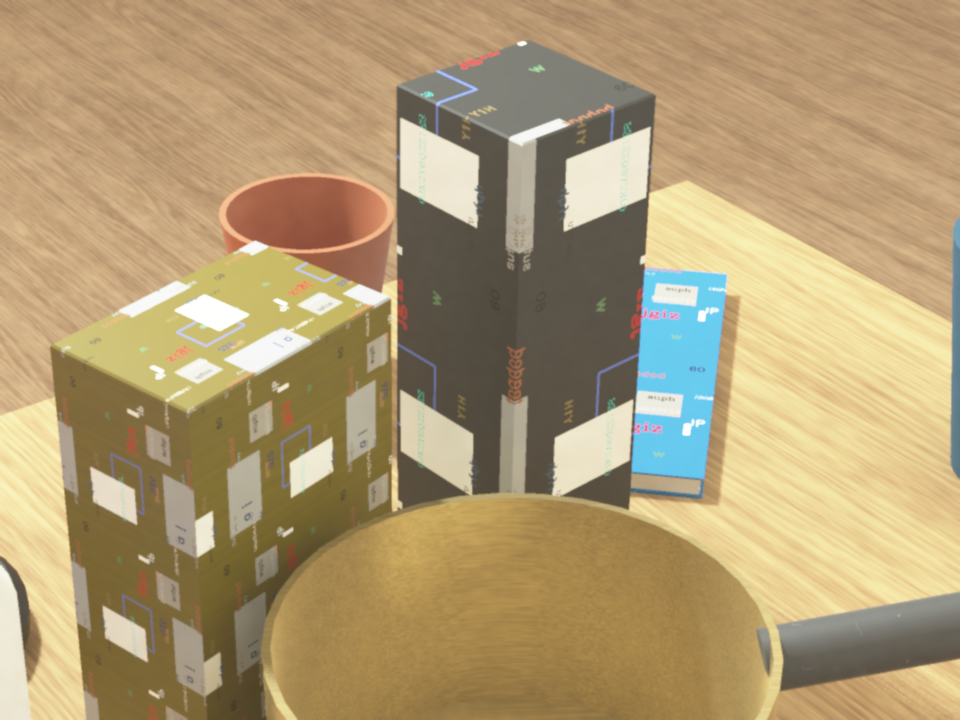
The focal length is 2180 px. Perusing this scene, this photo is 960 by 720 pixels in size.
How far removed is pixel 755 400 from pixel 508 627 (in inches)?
10.10

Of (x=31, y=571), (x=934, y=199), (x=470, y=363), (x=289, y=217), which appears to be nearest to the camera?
(x=470, y=363)

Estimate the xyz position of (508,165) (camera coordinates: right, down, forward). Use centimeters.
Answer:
(1.0, -6.9, 76.8)

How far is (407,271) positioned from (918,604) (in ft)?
0.780

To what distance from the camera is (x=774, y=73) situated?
369.5cm

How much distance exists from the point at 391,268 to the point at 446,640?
2.282 m

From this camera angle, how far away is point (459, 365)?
83.1cm

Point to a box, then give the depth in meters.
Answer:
[214, 472], 0.715 meters

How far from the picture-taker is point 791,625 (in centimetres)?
72.1

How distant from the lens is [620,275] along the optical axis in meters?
0.826

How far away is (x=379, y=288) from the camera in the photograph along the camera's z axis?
100.3 centimetres

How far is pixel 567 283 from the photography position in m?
0.806

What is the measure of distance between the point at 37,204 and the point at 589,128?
2548 millimetres

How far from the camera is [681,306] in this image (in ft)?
3.536

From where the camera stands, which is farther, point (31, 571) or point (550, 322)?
point (31, 571)

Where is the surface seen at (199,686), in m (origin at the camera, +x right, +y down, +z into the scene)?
(-0.097, 0.113, 0.754)

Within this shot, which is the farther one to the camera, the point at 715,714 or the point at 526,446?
the point at 526,446

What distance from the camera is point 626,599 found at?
2.599 ft
